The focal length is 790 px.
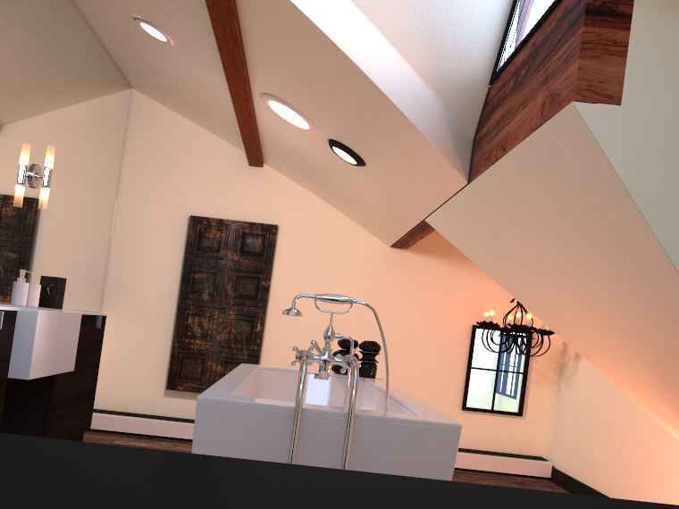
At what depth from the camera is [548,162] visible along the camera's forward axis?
2.46 meters

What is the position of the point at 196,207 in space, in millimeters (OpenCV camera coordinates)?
(-1057, -344, 5836)

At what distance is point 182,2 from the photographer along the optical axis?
3.41 meters

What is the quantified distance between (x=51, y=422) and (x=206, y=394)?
1505 mm

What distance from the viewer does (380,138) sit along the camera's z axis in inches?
140

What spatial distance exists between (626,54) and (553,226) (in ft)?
2.29

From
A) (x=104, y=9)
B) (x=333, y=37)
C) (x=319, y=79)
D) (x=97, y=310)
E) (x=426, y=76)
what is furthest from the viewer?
(x=97, y=310)

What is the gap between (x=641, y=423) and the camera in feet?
14.4

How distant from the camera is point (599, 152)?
2131 millimetres

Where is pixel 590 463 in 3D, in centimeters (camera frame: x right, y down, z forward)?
(159, 132, 499)

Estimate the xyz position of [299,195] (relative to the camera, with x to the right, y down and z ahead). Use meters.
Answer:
(-0.30, -0.44, 5.90)

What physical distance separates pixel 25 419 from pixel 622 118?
2.79 metres

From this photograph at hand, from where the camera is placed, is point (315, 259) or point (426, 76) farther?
point (315, 259)

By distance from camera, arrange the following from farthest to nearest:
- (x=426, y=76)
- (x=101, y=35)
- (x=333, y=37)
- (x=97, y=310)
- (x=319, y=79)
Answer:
(x=97, y=310)
(x=101, y=35)
(x=319, y=79)
(x=426, y=76)
(x=333, y=37)

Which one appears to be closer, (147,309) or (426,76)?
(426,76)

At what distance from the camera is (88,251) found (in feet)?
17.0

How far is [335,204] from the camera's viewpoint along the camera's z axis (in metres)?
5.75

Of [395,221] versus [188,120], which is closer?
[395,221]

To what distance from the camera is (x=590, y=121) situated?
6.94 feet

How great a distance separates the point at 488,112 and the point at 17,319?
6.48 feet

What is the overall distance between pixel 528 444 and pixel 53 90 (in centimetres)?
403

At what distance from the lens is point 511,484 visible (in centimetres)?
525

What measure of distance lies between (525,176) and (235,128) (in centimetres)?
296
